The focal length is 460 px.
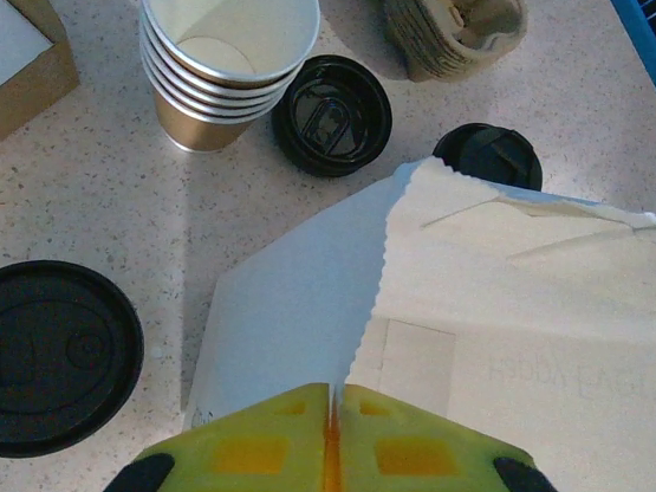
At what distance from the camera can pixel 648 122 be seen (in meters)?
0.55

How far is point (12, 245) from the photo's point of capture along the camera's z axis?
0.29m

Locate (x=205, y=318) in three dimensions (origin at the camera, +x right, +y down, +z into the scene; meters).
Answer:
(-0.088, 0.052, 0.329)

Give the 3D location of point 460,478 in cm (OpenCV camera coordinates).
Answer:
(1.7, 3.0, 6.0)

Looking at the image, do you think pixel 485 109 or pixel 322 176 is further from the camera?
pixel 485 109

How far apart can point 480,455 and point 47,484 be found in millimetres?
311

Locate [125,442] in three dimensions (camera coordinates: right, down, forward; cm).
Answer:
(-13.1, 12.8, 29.8)

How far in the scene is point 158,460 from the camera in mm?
63

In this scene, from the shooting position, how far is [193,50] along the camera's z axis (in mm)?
296

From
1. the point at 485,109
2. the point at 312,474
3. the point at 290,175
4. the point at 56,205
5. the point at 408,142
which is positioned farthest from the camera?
the point at 485,109

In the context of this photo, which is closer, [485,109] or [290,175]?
[290,175]

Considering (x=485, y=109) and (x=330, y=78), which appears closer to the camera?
(x=330, y=78)

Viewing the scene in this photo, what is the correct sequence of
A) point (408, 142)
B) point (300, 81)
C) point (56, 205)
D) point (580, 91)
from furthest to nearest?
1. point (580, 91)
2. point (408, 142)
3. point (300, 81)
4. point (56, 205)

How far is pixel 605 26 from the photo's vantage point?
1.812ft

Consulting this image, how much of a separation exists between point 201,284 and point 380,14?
0.985 ft

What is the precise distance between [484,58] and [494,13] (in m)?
0.07

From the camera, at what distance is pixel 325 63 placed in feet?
1.14

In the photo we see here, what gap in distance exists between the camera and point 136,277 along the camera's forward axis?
1.039 feet

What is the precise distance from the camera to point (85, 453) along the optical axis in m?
0.29

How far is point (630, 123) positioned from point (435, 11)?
0.34 metres

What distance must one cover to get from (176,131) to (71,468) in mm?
224

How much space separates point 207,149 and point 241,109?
0.09 meters

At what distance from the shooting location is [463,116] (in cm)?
44.7
